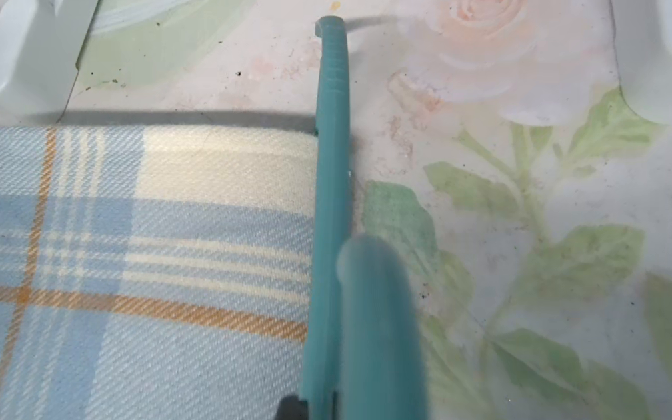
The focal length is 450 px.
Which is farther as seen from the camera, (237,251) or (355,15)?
(355,15)

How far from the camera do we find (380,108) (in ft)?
0.81

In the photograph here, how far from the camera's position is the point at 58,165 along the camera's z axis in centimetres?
22.7

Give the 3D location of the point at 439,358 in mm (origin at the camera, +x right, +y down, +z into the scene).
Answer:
(44, 59, 207)

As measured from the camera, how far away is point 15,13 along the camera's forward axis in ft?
0.88

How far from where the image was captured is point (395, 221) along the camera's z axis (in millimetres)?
228

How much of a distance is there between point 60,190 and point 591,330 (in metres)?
0.25

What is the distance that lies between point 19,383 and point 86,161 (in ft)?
0.33

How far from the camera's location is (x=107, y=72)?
29.8 cm

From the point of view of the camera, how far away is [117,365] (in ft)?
0.66

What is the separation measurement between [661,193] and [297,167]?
0.526 ft

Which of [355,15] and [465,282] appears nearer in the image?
[465,282]

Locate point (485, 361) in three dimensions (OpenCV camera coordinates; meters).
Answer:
(0.062, 0.058, 0.204)

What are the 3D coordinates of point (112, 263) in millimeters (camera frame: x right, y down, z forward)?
(-107, 23, 212)

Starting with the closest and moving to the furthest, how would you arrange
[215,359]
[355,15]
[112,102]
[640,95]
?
1. [215,359]
2. [640,95]
3. [355,15]
4. [112,102]

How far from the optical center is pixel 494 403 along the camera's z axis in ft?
0.65

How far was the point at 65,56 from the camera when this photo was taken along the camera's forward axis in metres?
0.29

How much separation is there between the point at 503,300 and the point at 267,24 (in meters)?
0.20

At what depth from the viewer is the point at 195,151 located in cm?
20.9

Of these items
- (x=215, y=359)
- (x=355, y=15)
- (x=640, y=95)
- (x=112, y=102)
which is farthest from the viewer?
(x=112, y=102)

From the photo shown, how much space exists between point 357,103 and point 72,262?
6.53 inches

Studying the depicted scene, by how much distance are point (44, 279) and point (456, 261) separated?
0.20 metres

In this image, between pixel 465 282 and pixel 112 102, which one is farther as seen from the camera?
pixel 112 102
